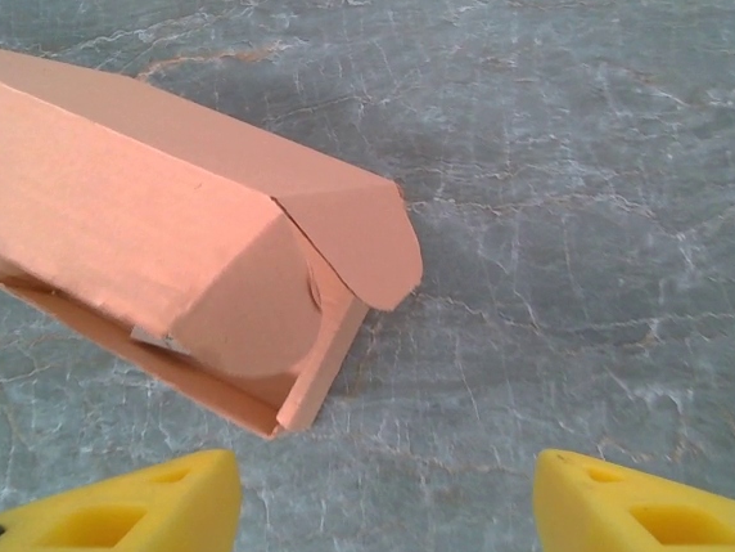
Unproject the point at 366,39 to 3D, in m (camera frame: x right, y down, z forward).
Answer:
(0.000, -0.131, 0.280)

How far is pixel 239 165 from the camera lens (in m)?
0.14

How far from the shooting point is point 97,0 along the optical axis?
310 mm

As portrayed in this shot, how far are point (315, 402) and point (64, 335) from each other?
0.13m

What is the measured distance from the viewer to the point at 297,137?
0.873 ft

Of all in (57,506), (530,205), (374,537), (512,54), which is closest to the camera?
(57,506)

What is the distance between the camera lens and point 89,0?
1.018 feet

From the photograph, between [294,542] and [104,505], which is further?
[294,542]

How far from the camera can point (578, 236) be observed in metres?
0.23

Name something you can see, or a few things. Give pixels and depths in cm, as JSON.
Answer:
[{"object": "box", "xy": [136, 198], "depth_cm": 10.8}]

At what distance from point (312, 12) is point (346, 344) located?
0.20 m

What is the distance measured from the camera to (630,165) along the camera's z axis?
0.792 ft

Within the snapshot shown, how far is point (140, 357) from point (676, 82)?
11.41 inches

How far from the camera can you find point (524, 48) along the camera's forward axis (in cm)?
26.7

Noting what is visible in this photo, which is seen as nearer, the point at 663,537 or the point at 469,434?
the point at 663,537

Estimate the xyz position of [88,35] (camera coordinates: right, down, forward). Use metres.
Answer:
(-0.165, -0.142, 0.302)

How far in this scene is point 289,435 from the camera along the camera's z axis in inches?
8.73

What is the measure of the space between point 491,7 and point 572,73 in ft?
0.20
